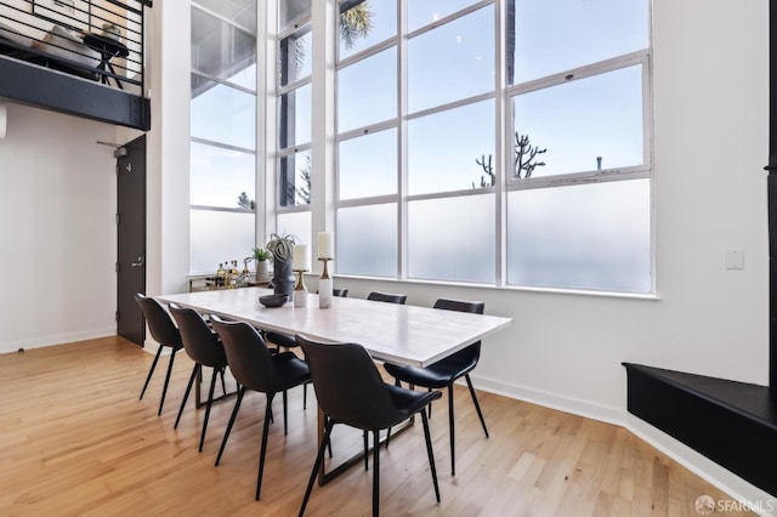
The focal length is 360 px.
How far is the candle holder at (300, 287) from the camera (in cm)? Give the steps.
Edge pixels: (300, 270), (300, 307)
Physical size ≈ 26.7 cm
Size in the image = 307 - 270 = 37 px
Depth = focal length × physical size / size in the image = 360 × 26.7 / 37 = 259.8 cm
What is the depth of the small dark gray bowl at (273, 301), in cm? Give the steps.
Edge pixels: (258, 300), (287, 300)
Physical size ≈ 20.7 cm
Size in the image = 287 - 258 = 29 px
Depth = focal length × physical size / size in the image = 360 × 20.7 / 29 = 257.0 cm
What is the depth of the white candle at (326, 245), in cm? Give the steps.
Edge pixels: (325, 231), (325, 259)
Physical size ≈ 19.2 cm
Size in the image = 259 - 231 = 28 px
Depth = focal length × physical size / size in the image = 360 × 19.2 / 28 = 246.9 cm
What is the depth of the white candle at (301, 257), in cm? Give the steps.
Edge pixels: (301, 243), (301, 271)
Physical size ≈ 19.4 cm
Size in the image = 271 - 243 = 28 px
Depth = focal length × physical size / size in the image = 360 × 19.4 / 28 = 249.4 cm
